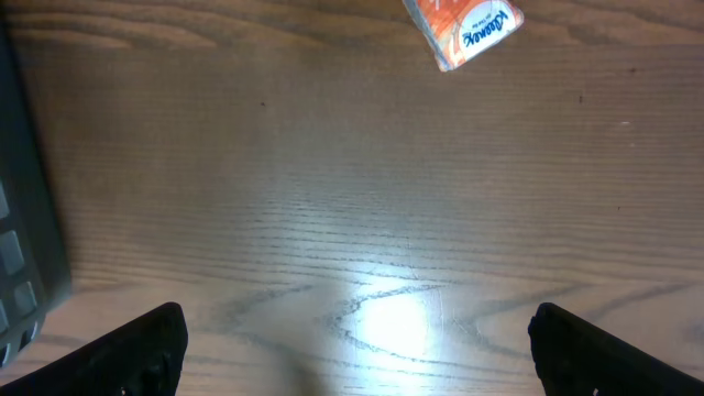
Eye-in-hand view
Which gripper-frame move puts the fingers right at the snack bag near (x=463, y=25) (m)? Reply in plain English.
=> 0.064 m to the right, 0.072 m up and 0.160 m forward, gripper frame.
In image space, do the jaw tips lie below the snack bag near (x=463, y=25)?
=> Yes.
